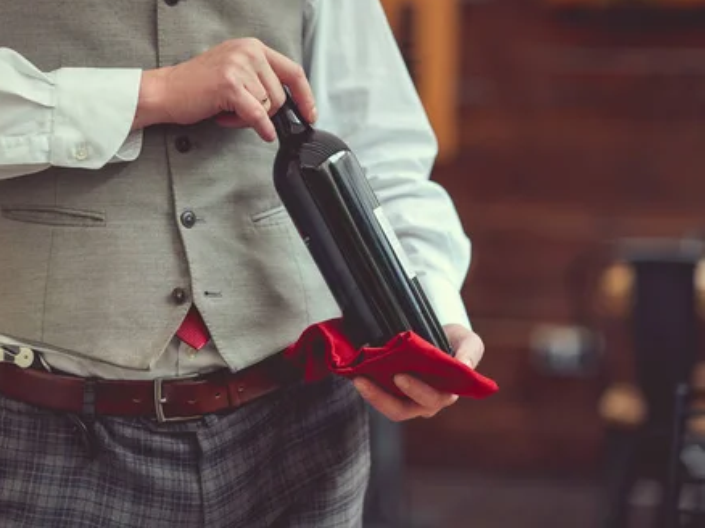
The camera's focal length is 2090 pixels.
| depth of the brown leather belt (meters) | 1.93 |
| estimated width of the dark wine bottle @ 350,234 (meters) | 0.07 |
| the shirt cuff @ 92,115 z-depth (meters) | 1.89 |
